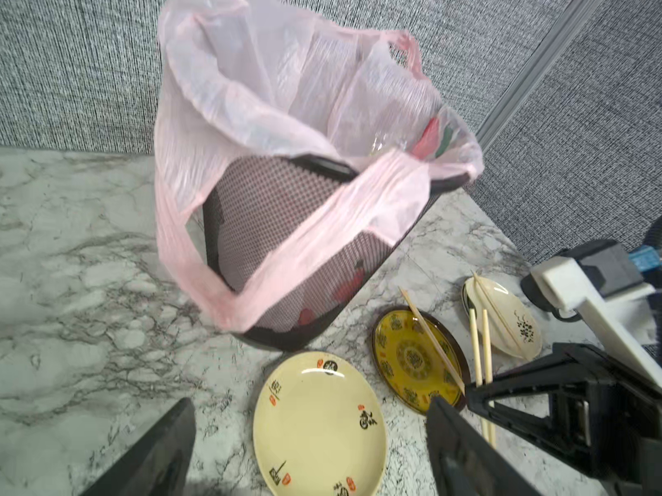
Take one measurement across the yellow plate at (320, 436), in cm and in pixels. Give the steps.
Physical span ≈ 14.6 cm
Edges: (253, 423), (384, 423)
Span in pixels = 384 - 253 = 131 px
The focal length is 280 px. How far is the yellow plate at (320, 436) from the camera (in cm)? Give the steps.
Distance from the camera = focal length · physical span / span in pixels = 280 · 14.6 / 131 = 31.2 cm
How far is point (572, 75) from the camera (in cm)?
61.4
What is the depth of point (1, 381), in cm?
25.4
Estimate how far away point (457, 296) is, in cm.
50.2
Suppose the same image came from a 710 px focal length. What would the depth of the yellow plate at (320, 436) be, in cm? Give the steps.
Distance from the camera = focal length · physical span / span in pixels = 710 · 14.6 / 131 = 79.1 cm
